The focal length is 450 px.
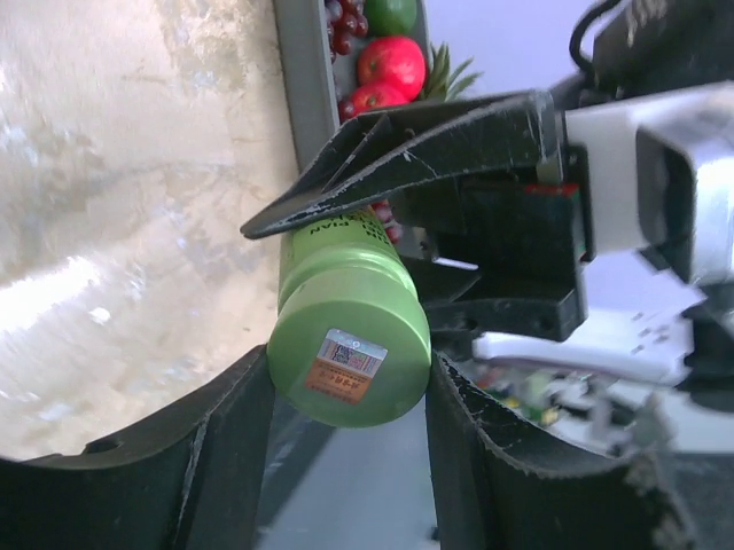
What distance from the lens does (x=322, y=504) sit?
1.612ft

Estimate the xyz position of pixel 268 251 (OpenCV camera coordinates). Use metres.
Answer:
(-0.098, -0.025, 0.414)

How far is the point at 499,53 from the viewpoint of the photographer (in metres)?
0.62

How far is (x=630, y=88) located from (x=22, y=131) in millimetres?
303

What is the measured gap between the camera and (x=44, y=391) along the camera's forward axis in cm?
25.0

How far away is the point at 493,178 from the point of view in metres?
0.19

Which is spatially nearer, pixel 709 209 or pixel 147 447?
pixel 147 447

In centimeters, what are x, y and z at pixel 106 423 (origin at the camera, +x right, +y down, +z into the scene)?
(-17.1, 9.3, 28.3)

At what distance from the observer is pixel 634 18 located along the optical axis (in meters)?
0.18

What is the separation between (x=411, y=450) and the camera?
70.6 cm

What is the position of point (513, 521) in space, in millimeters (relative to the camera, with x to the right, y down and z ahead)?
(18, 31, 57)

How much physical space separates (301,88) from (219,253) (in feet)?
0.56

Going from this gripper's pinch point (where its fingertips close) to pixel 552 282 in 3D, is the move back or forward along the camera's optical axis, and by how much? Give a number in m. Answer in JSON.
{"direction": "forward", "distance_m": 0.036}

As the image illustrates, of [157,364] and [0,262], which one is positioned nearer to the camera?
[0,262]

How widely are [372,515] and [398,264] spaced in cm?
54.8

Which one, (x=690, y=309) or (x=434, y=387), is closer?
(x=434, y=387)

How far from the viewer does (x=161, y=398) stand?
1.044ft

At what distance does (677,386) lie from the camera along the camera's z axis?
1.359 feet

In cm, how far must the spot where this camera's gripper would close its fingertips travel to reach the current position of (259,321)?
27.6

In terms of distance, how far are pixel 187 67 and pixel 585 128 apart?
29.1cm

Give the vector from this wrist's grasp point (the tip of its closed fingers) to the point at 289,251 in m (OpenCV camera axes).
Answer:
(-0.023, -0.034, 0.017)

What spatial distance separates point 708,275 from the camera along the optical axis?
5.06 inches

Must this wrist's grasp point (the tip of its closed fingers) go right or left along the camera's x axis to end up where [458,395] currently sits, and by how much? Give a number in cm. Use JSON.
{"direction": "right", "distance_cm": 2.6}

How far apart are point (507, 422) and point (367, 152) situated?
0.450 feet

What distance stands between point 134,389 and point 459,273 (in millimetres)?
234

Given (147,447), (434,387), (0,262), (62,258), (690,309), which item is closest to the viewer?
(147,447)

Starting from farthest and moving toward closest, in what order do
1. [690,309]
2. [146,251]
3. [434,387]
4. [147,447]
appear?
[690,309]
[146,251]
[434,387]
[147,447]
